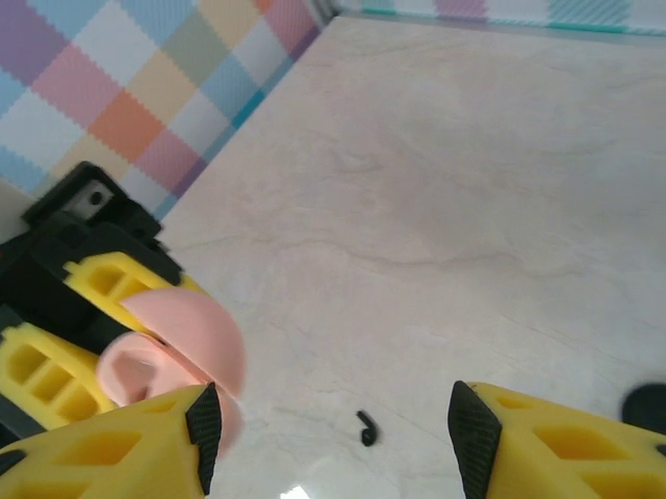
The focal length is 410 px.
[INFO] the point at (563, 102) depth: 17 in.
[INFO] camera proximity the point at (394, 151) vs the point at (430, 263): The point at (430, 263).
[INFO] the point at (132, 121) depth: 26 in.
[INFO] Euclidean the point at (430, 263)–the point at (563, 102): 9 in.
[INFO] the point at (638, 124) camera distance: 15 in.
[INFO] the point at (628, 222) depth (from camera): 14 in.
